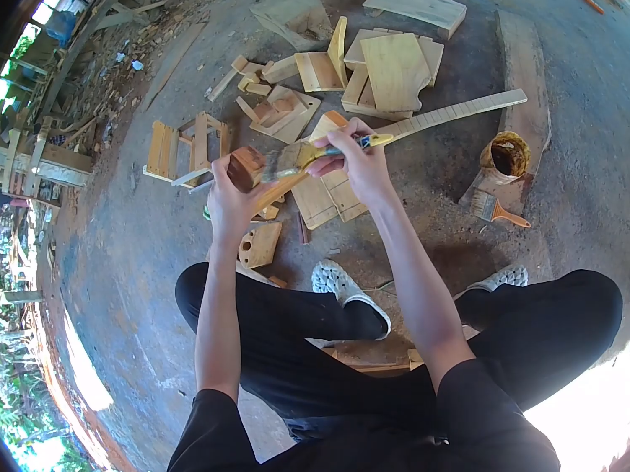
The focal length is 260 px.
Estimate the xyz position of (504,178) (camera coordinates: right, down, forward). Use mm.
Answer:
(455, -144, 492)

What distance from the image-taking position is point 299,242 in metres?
0.81

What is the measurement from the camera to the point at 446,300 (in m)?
0.35

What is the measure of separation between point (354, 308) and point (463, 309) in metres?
0.28

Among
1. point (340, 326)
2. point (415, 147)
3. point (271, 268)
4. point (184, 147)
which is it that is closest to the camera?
point (340, 326)

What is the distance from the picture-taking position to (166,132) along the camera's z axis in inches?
30.52

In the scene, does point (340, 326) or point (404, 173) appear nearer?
point (340, 326)

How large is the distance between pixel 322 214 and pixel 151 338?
3.455ft

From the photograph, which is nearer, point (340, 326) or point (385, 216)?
point (385, 216)

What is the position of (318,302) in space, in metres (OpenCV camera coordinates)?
(0.007, 0.156, 0.594)

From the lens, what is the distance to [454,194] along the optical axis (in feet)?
2.19

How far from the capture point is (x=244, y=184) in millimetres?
437

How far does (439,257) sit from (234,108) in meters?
0.96

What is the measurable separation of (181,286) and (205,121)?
0.59 m

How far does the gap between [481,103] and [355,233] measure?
563mm

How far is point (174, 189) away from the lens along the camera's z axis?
3.320 ft

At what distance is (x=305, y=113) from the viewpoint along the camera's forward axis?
82.4cm

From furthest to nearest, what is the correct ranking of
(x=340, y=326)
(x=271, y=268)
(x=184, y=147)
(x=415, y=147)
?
(x=184, y=147) > (x=271, y=268) > (x=415, y=147) > (x=340, y=326)

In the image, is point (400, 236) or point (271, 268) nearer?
point (400, 236)

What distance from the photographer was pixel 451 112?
2.004 feet

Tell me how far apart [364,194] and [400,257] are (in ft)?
0.35

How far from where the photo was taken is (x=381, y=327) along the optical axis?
0.67 m

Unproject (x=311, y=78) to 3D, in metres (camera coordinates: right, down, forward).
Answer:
(-0.027, -0.532, 0.755)
